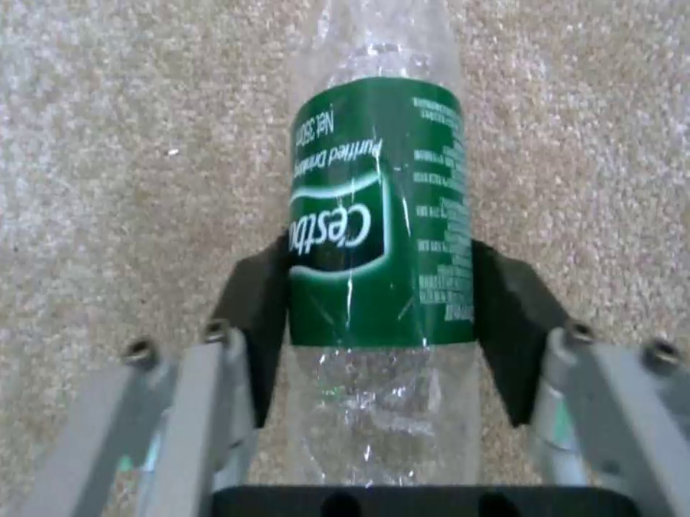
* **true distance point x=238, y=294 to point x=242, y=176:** 0.07 metres.
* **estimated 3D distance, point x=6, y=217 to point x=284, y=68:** 0.13 metres.
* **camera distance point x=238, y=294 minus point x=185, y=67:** -0.07 metres.
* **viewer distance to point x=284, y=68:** 0.16 metres.
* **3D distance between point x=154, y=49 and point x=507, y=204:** 0.17 metres.
